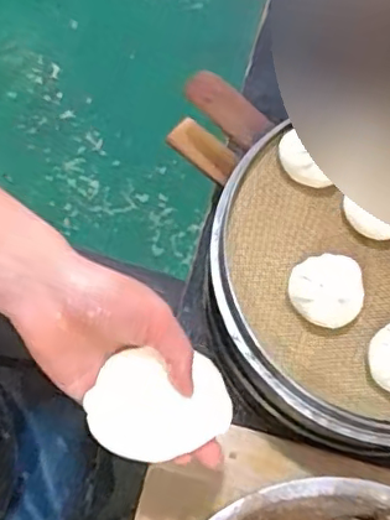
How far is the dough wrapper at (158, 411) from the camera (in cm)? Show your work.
Endpoints: (82, 407), (232, 407)
Physical size ≈ 9.1 cm
Apparent size = 232 - 82 = 150 px
Focal length ≈ 700 px
Depth = focal length * physical size / apparent size = 700 * 9.1 / 150 = 42.5 cm
